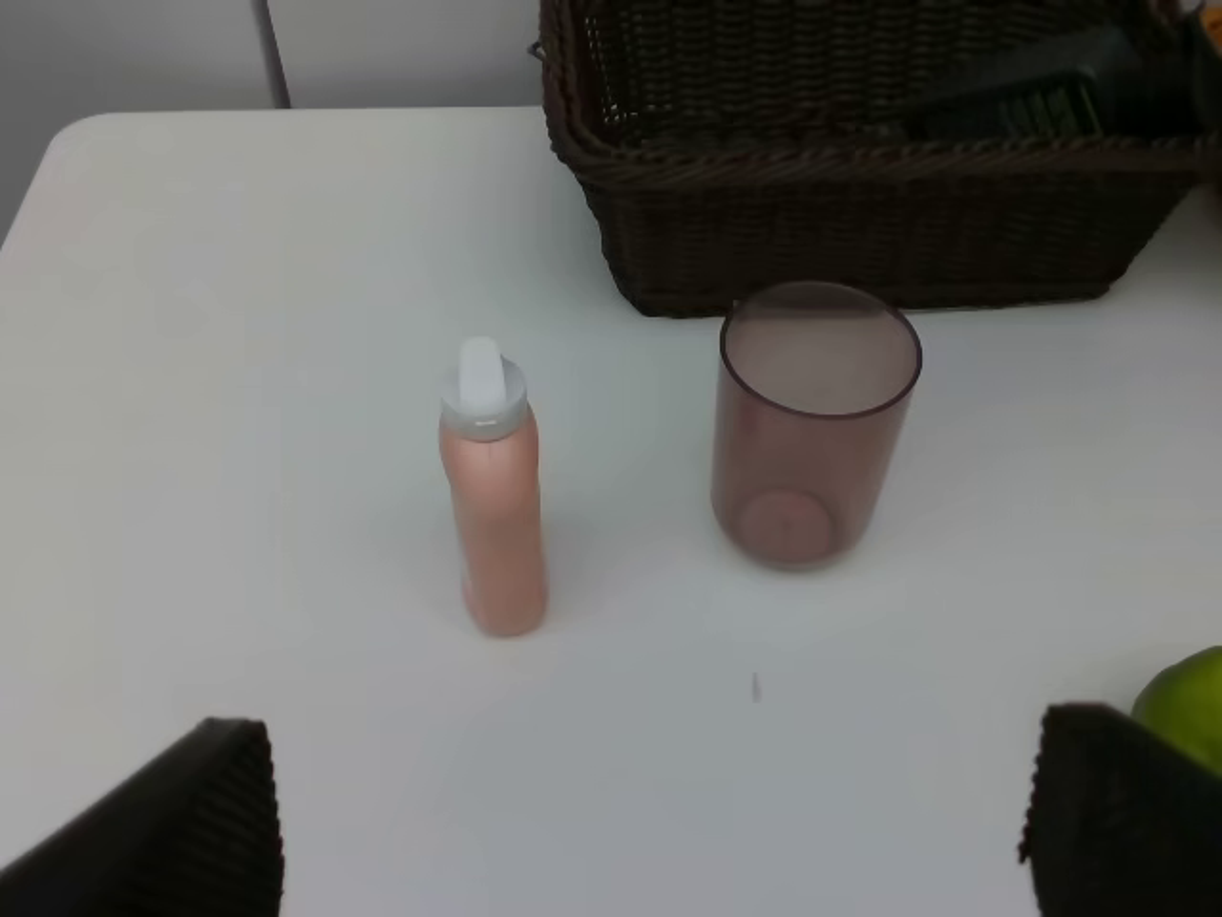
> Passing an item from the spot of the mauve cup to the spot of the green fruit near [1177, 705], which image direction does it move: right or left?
right
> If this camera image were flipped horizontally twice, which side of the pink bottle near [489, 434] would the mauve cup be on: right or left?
right
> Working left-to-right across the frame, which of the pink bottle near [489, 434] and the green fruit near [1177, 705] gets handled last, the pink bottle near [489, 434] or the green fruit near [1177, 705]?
the green fruit
